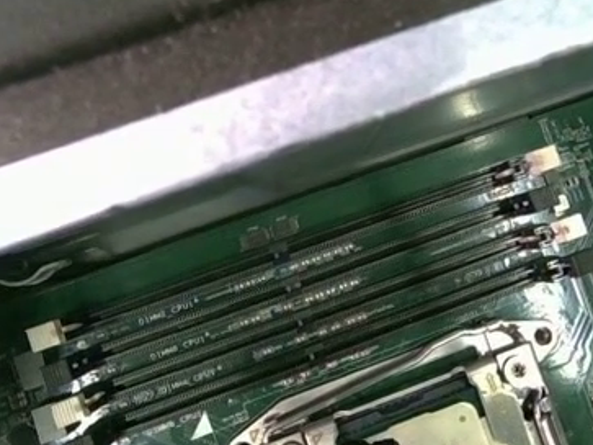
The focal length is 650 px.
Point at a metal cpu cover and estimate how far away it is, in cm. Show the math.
Pixel: (484, 442)
Edge pixels: (232, 441), (560, 427)
Size in pixels = sqrt((560 - 232)^2 + (441 - 427)^2) = 328 px
Real size: about 9.4 cm
Distance = focal length * real size / size in pixels = 650 * 9.4 / 328 = 18.6 cm
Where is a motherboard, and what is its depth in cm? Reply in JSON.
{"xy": [579, 303], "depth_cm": 19.5}
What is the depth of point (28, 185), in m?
0.042
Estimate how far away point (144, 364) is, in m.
0.183
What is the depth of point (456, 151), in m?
0.195
